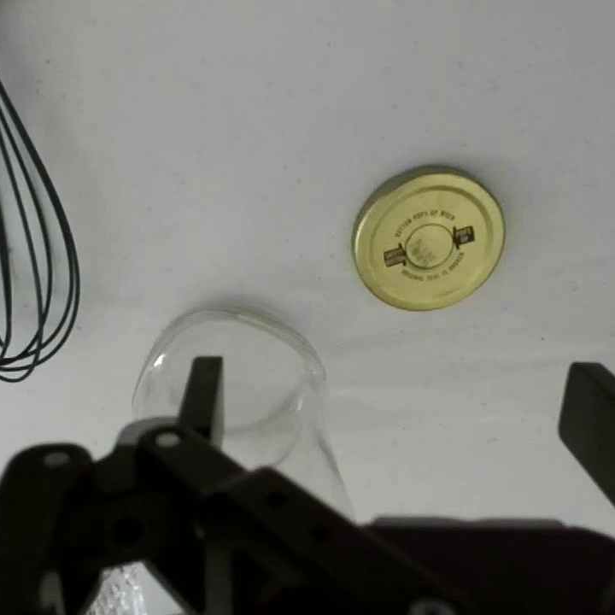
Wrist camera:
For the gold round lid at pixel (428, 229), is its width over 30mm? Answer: Yep
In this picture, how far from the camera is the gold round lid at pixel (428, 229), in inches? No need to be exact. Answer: It's about 11in away.
